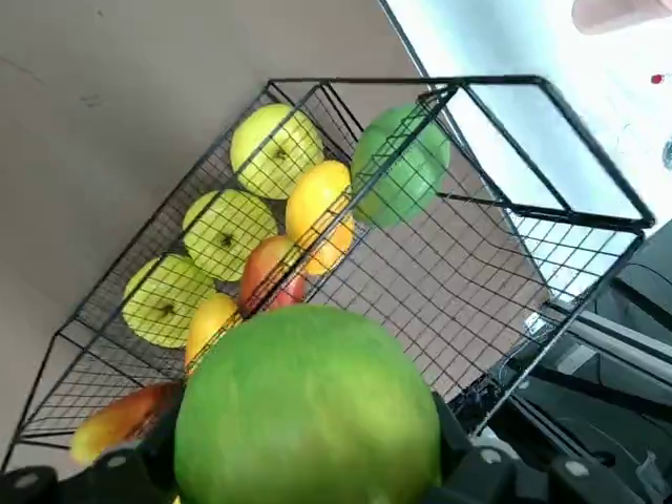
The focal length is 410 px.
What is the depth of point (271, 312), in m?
0.130
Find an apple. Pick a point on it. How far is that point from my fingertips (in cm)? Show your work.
Where the fingertips would meet: pixel (315, 396), depth ~ 15.6 cm
Apple: pixel (306, 411), depth ~ 9.8 cm
Forward = object depth - fingertip depth = 9.8 - 15.6 = -5.8 cm
Right of the fingertips ~ 0.1 cm
Down from the fingertips ~ -1.6 cm
Distance = sqrt(forward**2 + right**2 + down**2) = sqrt((-5.8)**2 + 0.1**2 + (-1.6)**2) = 6.0 cm
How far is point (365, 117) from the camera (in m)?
0.570
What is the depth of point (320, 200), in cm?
35.6
